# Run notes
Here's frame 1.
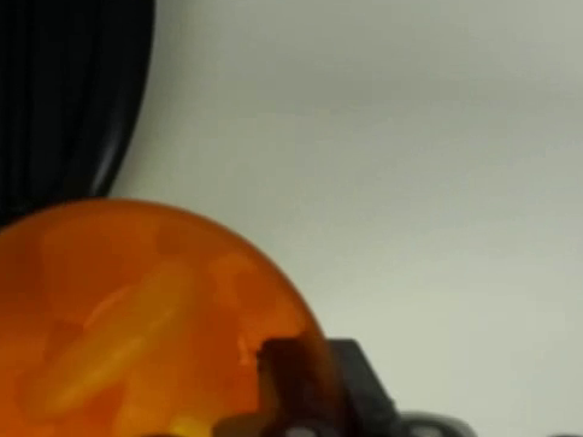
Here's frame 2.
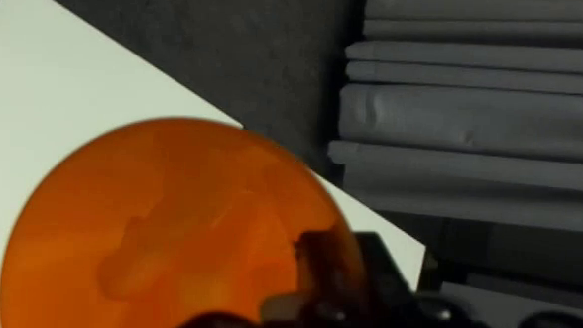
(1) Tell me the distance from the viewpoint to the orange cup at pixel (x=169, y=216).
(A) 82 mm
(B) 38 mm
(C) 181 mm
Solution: C
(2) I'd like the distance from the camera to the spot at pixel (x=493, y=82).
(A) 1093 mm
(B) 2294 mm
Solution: B
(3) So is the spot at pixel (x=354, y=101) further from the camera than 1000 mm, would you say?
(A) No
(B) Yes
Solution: B
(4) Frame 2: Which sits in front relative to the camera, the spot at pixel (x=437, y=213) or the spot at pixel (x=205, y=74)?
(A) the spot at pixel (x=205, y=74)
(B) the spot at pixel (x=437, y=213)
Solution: A
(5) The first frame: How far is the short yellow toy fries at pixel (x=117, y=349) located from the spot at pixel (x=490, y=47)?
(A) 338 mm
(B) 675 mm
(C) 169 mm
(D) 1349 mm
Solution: C
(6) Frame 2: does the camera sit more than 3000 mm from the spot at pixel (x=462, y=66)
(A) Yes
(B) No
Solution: B
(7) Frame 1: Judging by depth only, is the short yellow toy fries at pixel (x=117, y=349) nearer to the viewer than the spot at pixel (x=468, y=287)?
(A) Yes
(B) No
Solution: A
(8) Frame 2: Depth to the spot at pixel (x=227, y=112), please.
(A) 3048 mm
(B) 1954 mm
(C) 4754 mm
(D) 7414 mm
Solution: B
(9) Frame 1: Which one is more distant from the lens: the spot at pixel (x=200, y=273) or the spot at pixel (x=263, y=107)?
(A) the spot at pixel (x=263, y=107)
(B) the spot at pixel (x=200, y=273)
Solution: A
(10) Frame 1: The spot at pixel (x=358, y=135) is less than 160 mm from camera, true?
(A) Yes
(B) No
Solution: B
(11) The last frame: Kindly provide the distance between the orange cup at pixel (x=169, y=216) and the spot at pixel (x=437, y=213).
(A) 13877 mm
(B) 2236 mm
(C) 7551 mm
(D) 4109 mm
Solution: B
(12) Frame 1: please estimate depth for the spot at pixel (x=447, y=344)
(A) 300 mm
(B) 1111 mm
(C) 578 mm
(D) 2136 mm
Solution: A
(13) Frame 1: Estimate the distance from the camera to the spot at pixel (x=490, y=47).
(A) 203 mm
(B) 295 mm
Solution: B
